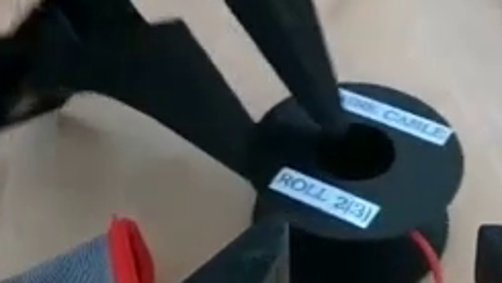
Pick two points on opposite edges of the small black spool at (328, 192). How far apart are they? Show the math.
Actual size ≈ 5.8 cm
Edge pixels: (259, 192), (453, 192)
Size in the image = 453 - 259 = 194 px
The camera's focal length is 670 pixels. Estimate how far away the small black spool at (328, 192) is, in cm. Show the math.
Distance = focal length * actual size / size in the image = 670 * 5.8 / 194 = 20.0 cm
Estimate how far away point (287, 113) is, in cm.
21.8
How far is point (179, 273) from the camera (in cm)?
21.4
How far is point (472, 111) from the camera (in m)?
0.270
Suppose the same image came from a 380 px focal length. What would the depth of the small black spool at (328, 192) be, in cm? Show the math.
Distance = focal length * actual size / size in the image = 380 * 5.8 / 194 = 11.4 cm
